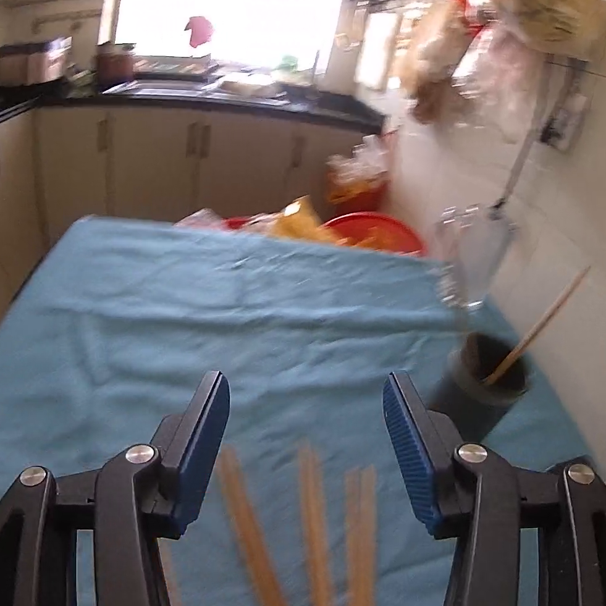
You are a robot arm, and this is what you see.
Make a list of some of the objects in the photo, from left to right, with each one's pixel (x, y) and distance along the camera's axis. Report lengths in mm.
metal sink: [157, 86]; 1411 mm
yellow plastic bag: [299, 220]; 893 mm
red bucket: [382, 231]; 1014 mm
black cup: [475, 408]; 286 mm
hanging plastic bag: [499, 75]; 606 mm

